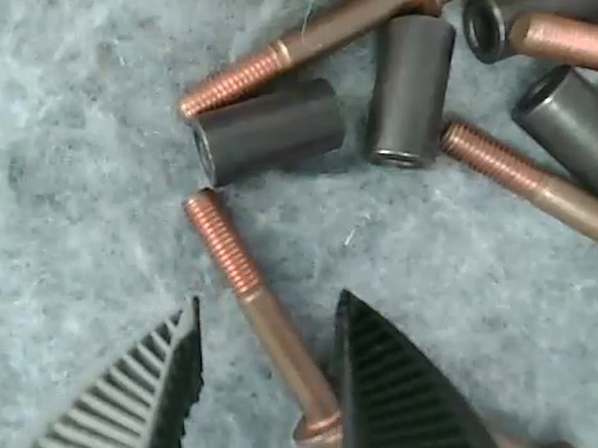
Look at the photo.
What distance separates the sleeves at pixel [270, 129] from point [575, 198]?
About 0.080 metres

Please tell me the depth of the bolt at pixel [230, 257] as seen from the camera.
About 0.140 metres

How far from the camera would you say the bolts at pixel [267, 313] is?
About 0.140 metres

